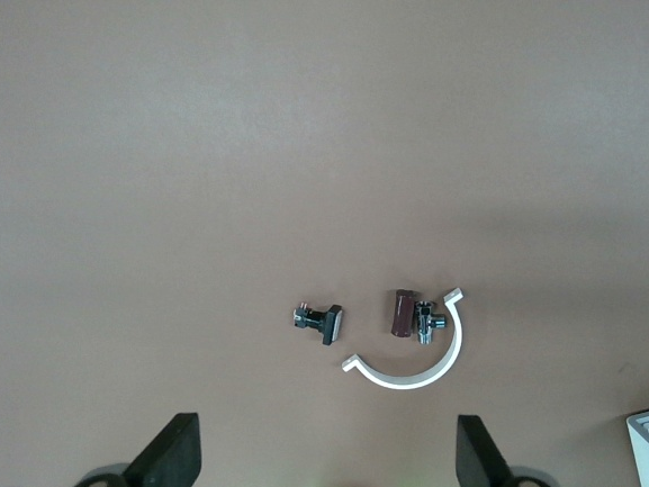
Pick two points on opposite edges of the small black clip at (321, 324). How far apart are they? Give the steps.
Real size ≈ 6.5 cm
Edge pixels: (294, 323), (340, 326)
Size in the image = √((340 - 294)² + (326 - 323)²) = 46 px
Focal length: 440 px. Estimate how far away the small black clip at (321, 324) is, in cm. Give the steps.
Distance from the camera = focal length · real size / size in the image = 440 · 6.5 / 46 = 62.2 cm
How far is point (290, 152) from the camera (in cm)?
57.0
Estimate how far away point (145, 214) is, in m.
0.600
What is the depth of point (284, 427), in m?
0.677
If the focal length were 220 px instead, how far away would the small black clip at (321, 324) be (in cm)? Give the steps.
Distance from the camera = focal length · real size / size in the image = 220 · 6.5 / 46 = 31.1 cm
